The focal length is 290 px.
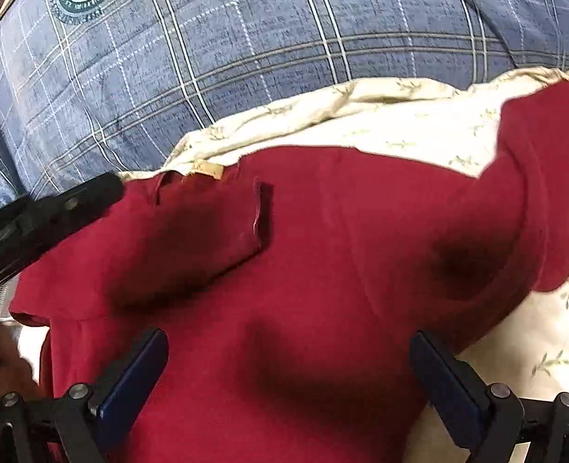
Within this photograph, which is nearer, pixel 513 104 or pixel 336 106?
pixel 513 104

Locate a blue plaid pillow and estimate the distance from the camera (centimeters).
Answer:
(281, 18), 22.2 centimeters

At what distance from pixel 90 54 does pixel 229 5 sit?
0.19m

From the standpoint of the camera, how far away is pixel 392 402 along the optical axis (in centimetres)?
10.6

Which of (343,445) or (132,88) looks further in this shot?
(132,88)

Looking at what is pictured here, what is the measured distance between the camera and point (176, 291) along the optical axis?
18.2cm

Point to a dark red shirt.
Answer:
(305,281)

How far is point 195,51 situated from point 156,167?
0.15m

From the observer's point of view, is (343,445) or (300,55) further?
(300,55)

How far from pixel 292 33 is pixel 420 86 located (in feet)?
0.44

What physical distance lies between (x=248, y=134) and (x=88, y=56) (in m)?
0.24

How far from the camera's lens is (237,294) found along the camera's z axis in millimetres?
168

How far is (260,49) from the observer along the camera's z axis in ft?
0.79

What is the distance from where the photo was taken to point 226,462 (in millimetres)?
109

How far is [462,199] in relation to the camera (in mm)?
137

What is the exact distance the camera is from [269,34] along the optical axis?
232 millimetres

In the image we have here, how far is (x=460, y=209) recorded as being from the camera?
0.13m

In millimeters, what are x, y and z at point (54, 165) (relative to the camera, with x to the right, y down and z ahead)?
(-354, -107, 329)

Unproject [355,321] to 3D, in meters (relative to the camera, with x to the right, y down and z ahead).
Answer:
(0.035, 0.045, 0.136)
